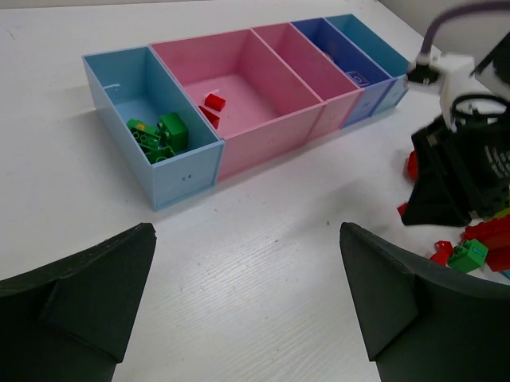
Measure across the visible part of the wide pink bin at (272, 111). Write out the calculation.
Actual size ≈ 17.9 cm
Edges: (217, 34), (278, 154)
Size in pixels = √((278 − 217)² + (154 − 34)²) = 135 px
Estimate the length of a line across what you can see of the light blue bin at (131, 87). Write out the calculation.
Actual size ≈ 18.0 cm
Edges: (116, 51), (198, 191)
Size in pixels = √((198 − 116)² + (191 − 51)²) = 162 px
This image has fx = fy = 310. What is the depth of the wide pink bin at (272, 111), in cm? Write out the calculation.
Depth = focal length × actual size / size in pixels = 310 × 17.9 / 135 = 41.1 cm
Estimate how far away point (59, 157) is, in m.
0.332
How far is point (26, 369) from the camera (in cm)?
7.1
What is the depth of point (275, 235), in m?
0.343
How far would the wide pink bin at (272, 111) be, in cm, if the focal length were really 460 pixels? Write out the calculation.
Depth = focal length × actual size / size in pixels = 460 × 17.9 / 135 = 61.0 cm
